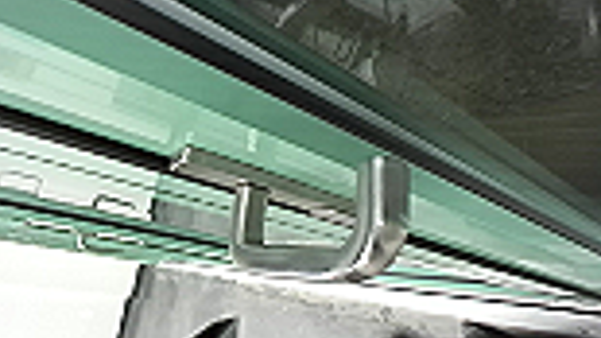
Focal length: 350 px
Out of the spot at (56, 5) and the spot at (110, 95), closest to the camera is the spot at (56, 5).
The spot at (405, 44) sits 14.9 cm from the camera.
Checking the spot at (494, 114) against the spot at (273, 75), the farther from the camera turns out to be the spot at (494, 114).
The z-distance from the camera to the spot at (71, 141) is 20.8 cm.
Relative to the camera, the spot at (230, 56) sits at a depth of 13.6 cm.
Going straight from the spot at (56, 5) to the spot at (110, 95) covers 6.3 cm.
